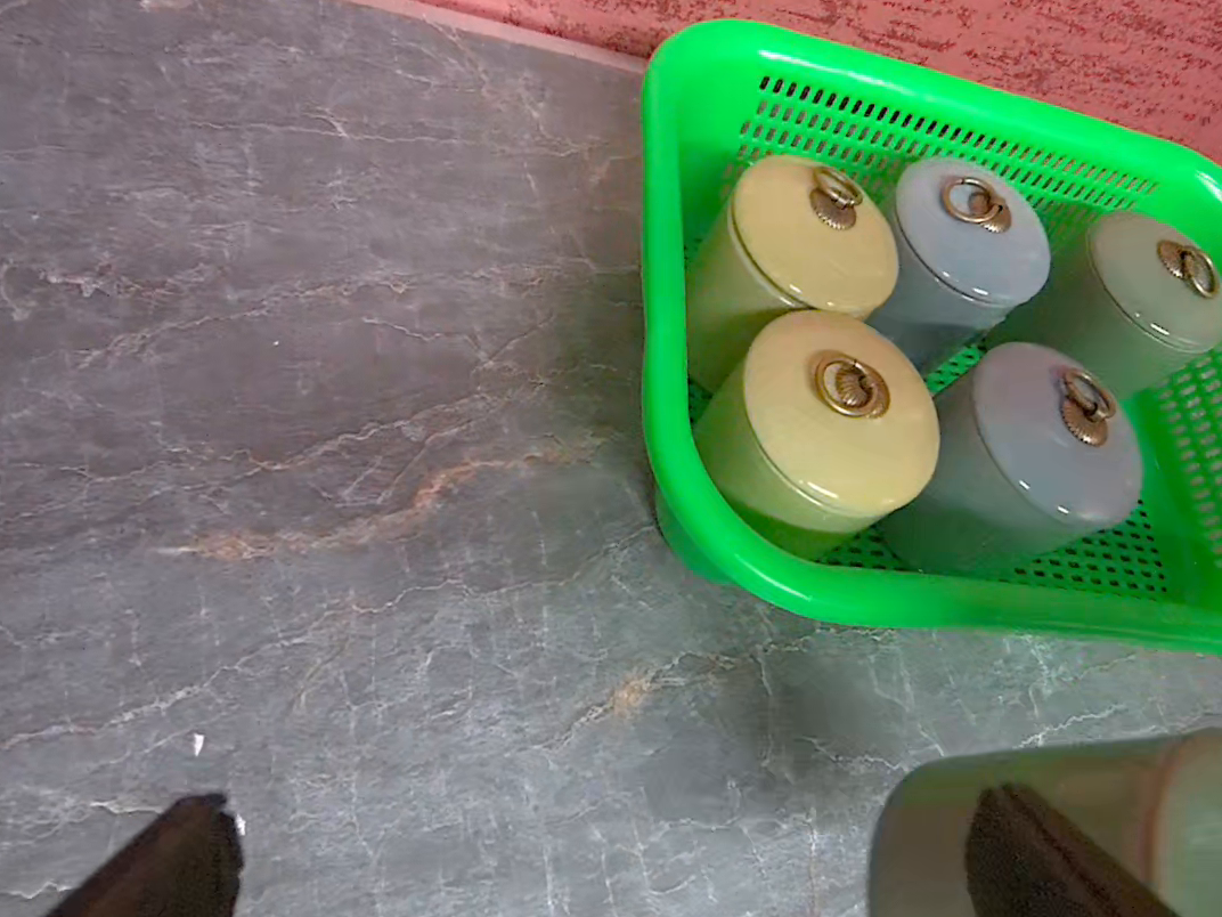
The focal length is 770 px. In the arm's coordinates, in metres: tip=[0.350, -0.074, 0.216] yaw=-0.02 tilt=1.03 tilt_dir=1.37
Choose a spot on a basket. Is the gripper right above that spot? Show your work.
Basket: at (995, 616)
Spot straight below the gripper: (434, 860)
Gap right in the picture: about 0.169 m
Gap up in the picture: about 0.064 m
Picture right, in the arm's axes = (cos(yaw), sin(yaw)) = (cos(-0.02), sin(-0.02)) = (1.000, -0.020)
Picture up, in the arm's axes = (-sin(yaw), cos(yaw)) = (0.020, 1.000)
Move = gap right * picture right + gap up * picture up = 0.169 * (1.000, -0.020) + 0.064 * (0.020, 1.000) = (0.170, 0.061) m
Goal = tip + move = (0.350, -0.074) + (0.170, 0.061) = (0.520, -0.013) m
Distance to move = sqrt(0.170^2 + 0.061^2) = 0.181 m
Lined up (within 0.02 m)? 0.181 >= 0.02, so no
